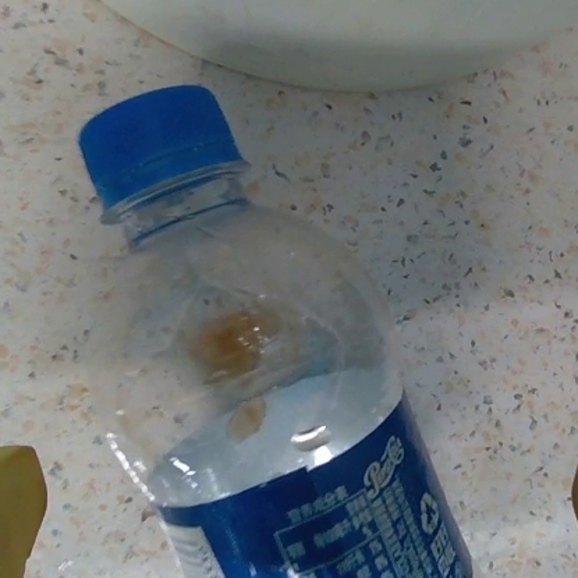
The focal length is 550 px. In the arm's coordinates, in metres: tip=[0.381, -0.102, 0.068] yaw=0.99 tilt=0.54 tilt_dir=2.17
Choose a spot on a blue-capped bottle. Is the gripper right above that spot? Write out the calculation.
Blue-capped bottle: at (269, 407)
Where the gripper would land: (308, 474)
Error right in the image ~ -0.007 m
Error up in the image ~ 0.012 m
Image right, in the arm's axes = (cos(yaw), sin(yaw)) = (cos(0.99), sin(0.99)) = (0.549, 0.836)
Image up, in the arm's axes = (-sin(yaw), cos(yaw)) = (-0.836, 0.549)
Move = error right * image right + error up * image up = -0.007 * (0.549, 0.836) + 0.012 * (-0.836, 0.549) = (-0.014, 0.001) m
Goal = tip + move = (0.381, -0.102) + (-0.014, 0.001) = (0.367, -0.101) m
Length of the move = sqrt((-0.014)**2 + 0.001**2) = 0.014 m
Lined up (within 0.02 m)? 0.014 < 0.02, so yes
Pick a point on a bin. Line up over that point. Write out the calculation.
Bin: at (382, 0)
Where the gripper would land: (308, 474)
Error right in the image ~ 0.014 m
Error up in the image ~ 0.083 m
Image right, in the arm's axes = (cos(yaw), sin(yaw)) = (cos(0.99), sin(0.99)) = (0.549, 0.836)
Image up, in the arm's axes = (-sin(yaw), cos(yaw)) = (-0.836, 0.549)
Move = error right * image right + error up * image up = 0.014 * (0.549, 0.836) + 0.083 * (-0.836, 0.549) = (-0.062, 0.057) m
Goal = tip + move = (0.381, -0.102) + (-0.062, 0.057) = (0.319, -0.045) m
Length of the move = sqrt((-0.062)**2 + 0.057**2) = 0.084 m
Already lined up (within 0.02 m)? 0.084 >= 0.02, so no
